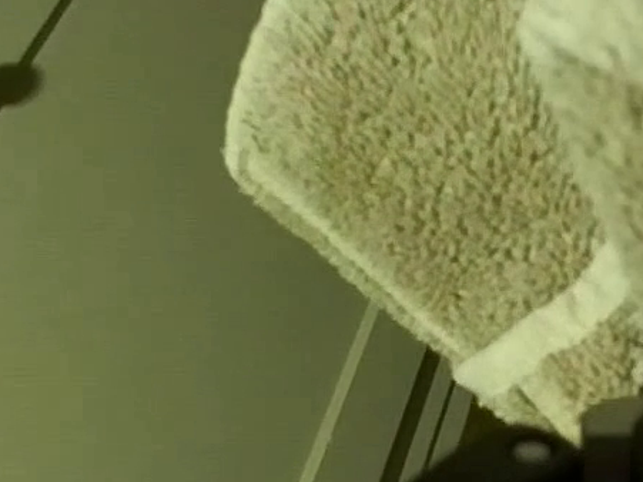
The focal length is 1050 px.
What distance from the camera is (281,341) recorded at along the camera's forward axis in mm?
1638

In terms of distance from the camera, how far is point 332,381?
1.669 m

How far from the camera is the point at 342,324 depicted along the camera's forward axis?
1.699 metres

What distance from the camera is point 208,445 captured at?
1540mm

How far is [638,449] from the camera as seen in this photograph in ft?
0.389

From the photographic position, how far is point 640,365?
15.9 cm
